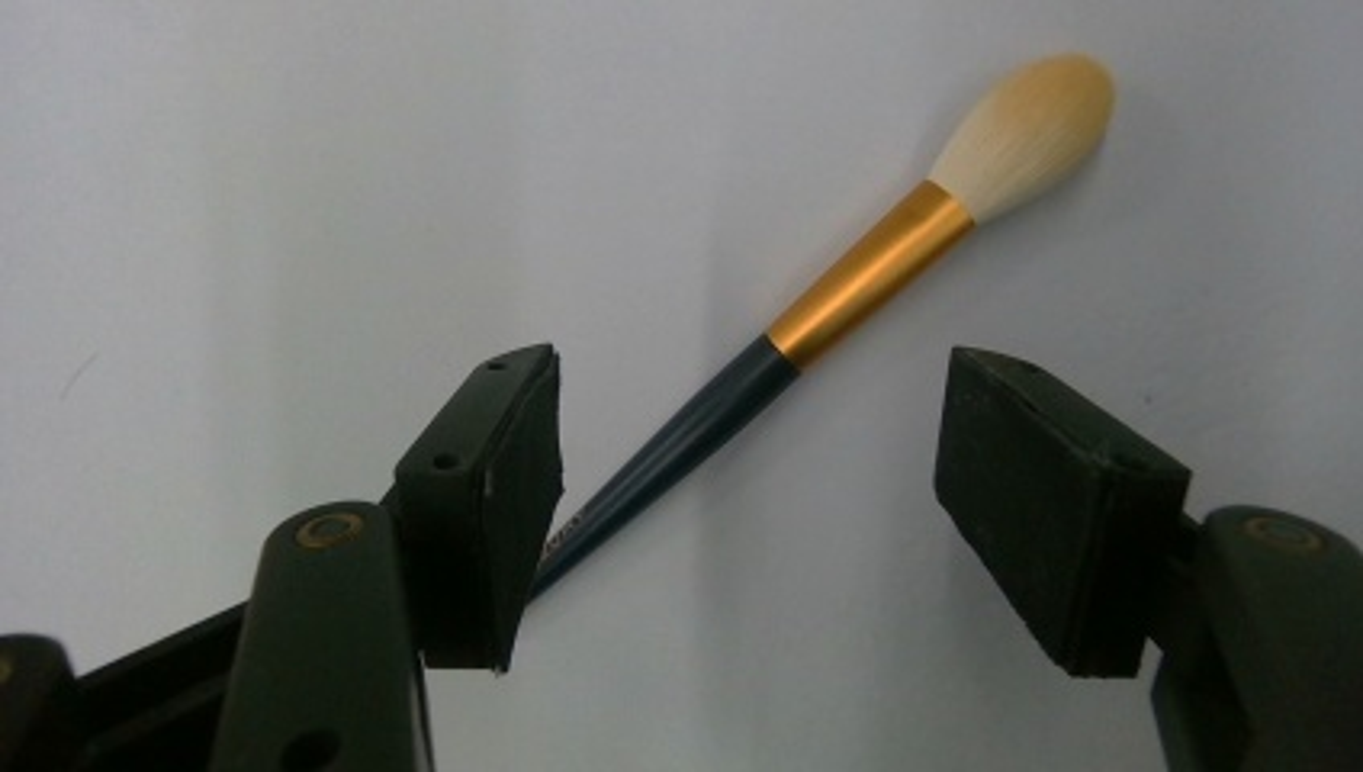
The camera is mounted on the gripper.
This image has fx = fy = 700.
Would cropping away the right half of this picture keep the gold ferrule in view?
no
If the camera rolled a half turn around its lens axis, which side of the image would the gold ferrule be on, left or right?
left
